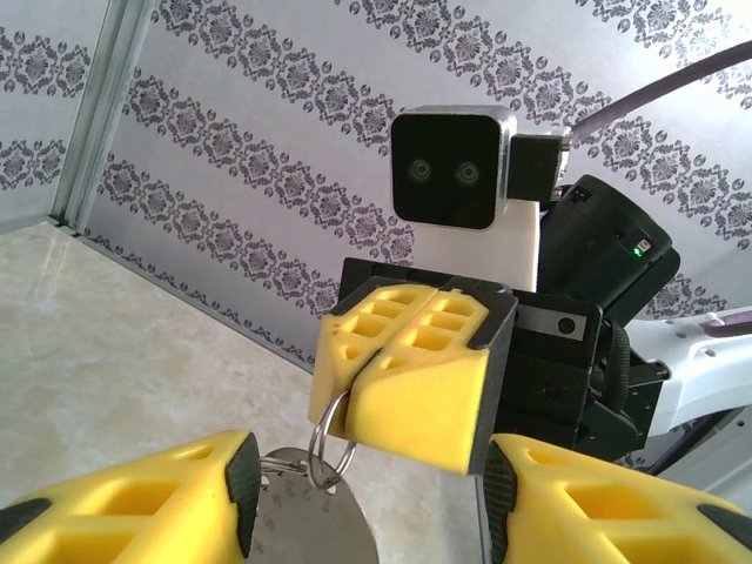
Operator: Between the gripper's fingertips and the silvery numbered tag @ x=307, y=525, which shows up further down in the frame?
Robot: In the frame, the silvery numbered tag @ x=307, y=525 appears further down.
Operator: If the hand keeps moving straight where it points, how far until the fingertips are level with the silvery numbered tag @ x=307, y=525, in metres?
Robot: Still 0.007 metres.
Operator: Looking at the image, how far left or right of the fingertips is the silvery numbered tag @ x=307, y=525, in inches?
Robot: Roughly 0.6 inches to the left.
